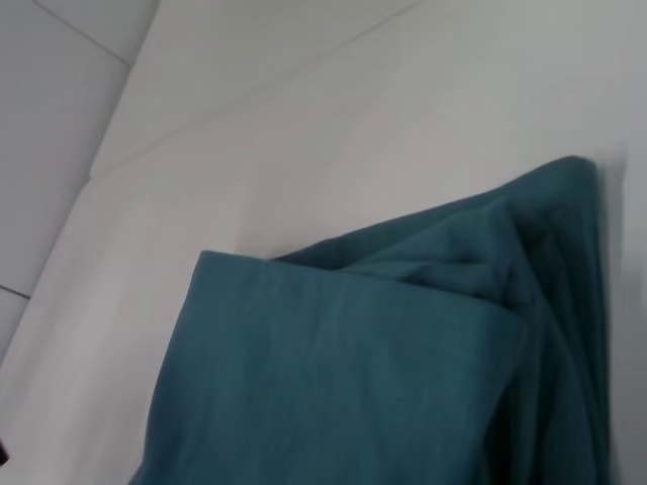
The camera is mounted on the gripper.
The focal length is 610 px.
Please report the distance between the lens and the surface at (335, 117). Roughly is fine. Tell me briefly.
Approximately 44 cm.
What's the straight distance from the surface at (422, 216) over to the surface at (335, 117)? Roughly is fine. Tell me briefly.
Best guess: 14 cm.
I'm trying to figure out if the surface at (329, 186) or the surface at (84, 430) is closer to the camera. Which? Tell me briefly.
The surface at (329, 186), it seems.
